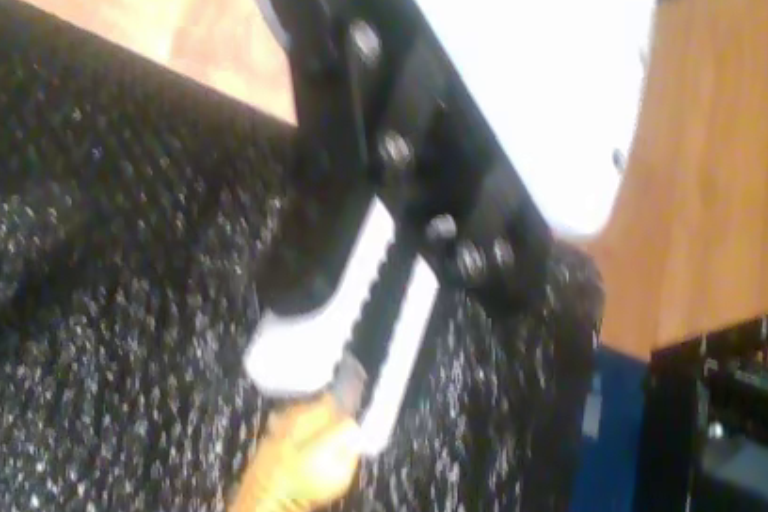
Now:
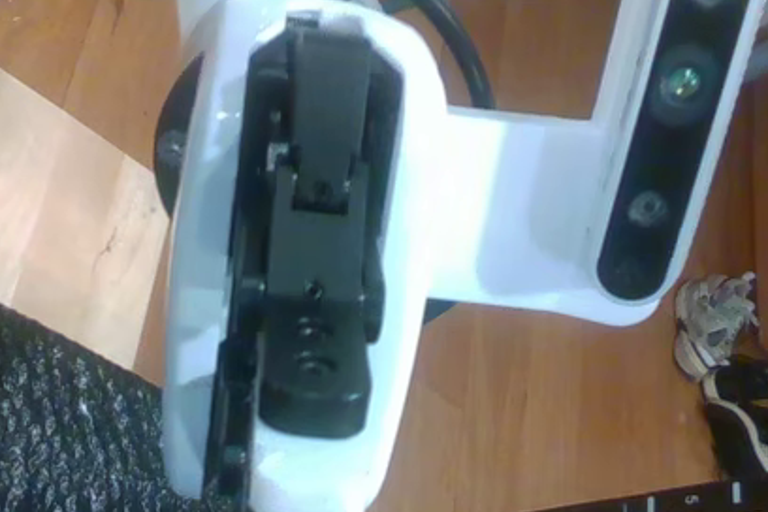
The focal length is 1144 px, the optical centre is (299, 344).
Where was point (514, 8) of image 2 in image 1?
out of view
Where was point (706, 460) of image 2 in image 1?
out of view
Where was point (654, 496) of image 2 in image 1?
out of view
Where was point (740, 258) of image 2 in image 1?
out of view
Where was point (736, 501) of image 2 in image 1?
out of view
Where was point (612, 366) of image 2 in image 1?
out of view
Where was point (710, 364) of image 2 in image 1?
out of view
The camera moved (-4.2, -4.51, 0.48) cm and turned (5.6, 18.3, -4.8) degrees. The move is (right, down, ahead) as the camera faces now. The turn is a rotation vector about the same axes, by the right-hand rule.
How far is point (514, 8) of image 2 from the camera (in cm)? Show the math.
In image 1: out of view, so can't triangulate
Depth ≈ 257.6 cm
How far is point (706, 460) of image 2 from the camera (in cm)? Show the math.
In image 1: out of view, so can't triangulate
Depth ≈ 271.4 cm
